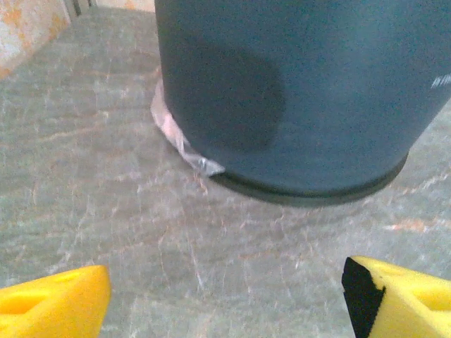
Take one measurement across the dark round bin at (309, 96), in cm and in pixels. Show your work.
True span ≈ 17.9 cm
Opposite edges: (166, 101), (446, 101)
Span in the image = 446 − 166 = 280 px
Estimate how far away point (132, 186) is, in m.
0.203
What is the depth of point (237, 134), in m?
0.171
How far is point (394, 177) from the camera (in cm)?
21.9
